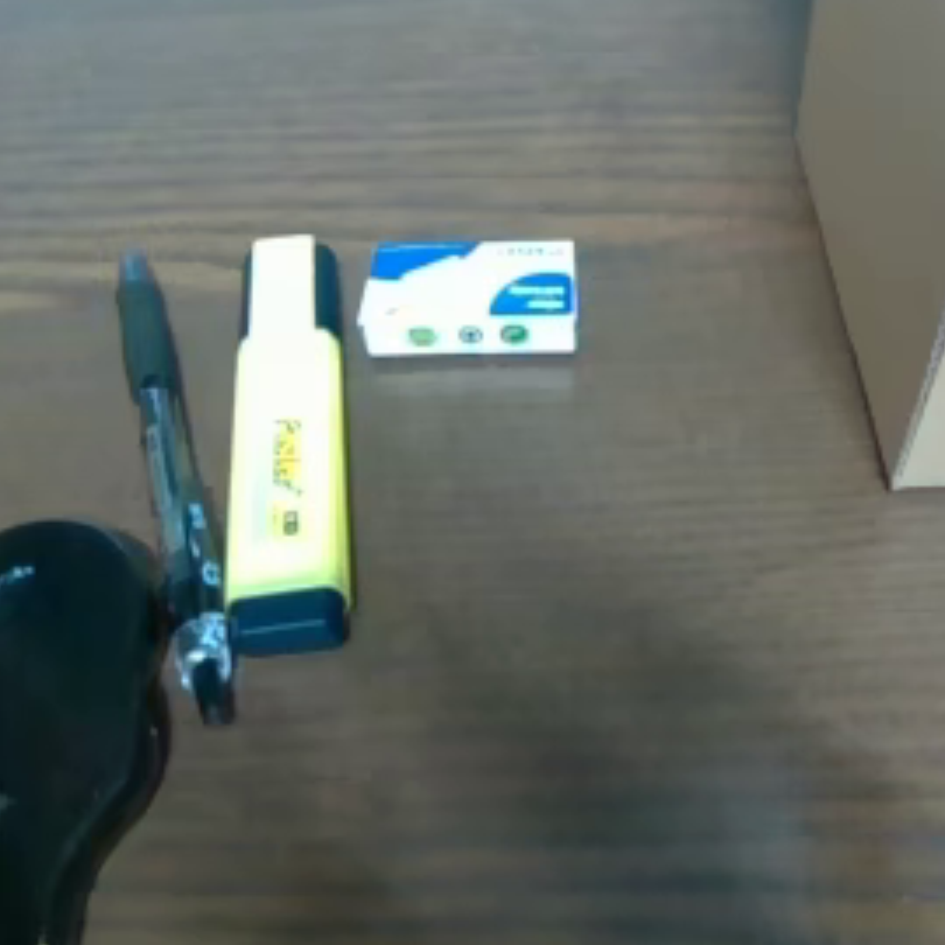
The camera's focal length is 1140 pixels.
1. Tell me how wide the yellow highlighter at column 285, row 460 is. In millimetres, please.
I'd estimate 25 millimetres.
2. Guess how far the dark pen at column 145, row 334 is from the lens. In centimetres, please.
About 28.3 centimetres.
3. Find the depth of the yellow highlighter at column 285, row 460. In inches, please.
9.8 inches.
